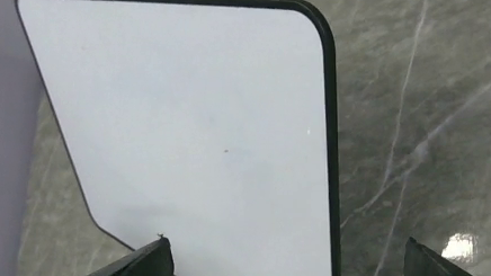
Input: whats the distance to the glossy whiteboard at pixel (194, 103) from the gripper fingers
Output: About 21.8 centimeters from the glossy whiteboard at pixel (194, 103).
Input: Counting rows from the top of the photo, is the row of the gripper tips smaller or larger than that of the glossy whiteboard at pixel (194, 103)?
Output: The row number is larger for the gripper tips.
